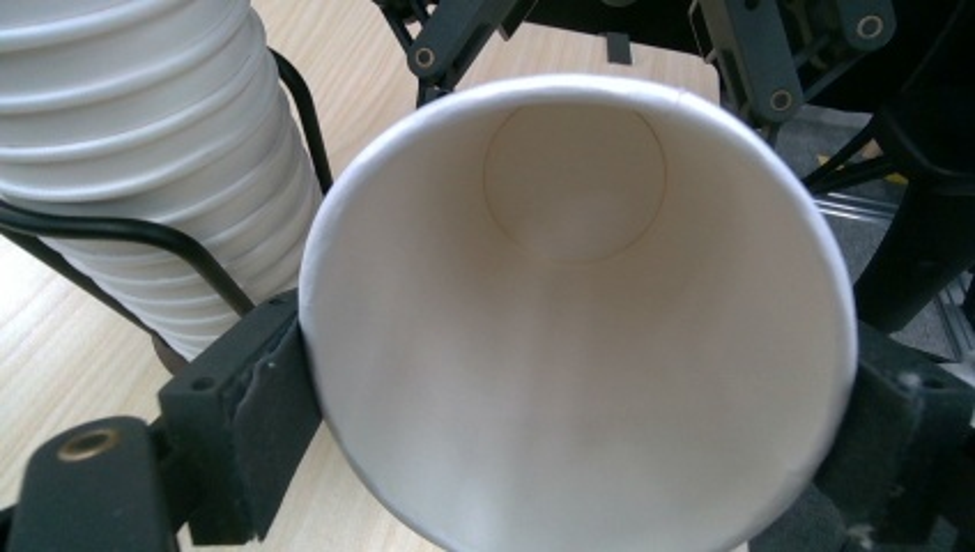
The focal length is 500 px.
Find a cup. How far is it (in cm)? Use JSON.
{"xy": [576, 320], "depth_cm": 13.3}
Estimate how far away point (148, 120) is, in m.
0.121
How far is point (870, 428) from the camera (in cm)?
6.5
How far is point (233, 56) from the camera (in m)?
0.134
